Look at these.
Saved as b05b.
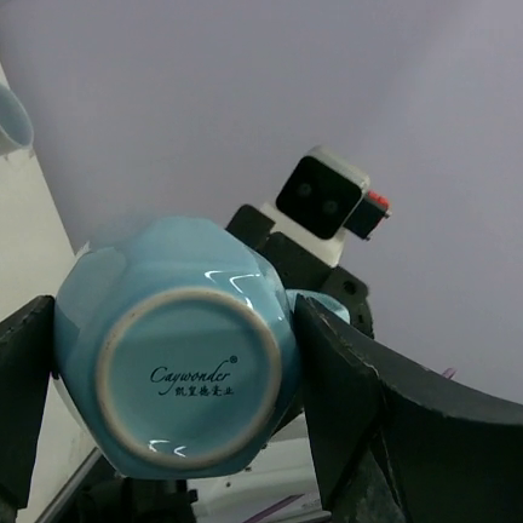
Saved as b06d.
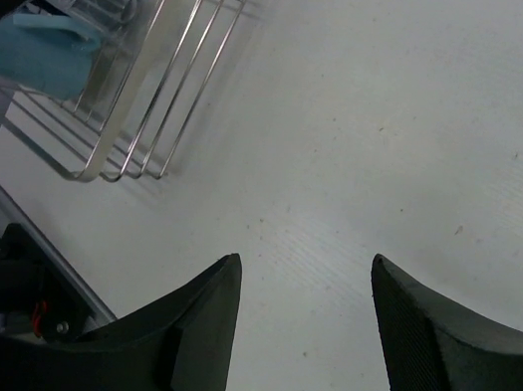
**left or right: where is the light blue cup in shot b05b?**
Left.

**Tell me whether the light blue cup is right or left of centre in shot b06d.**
Left.

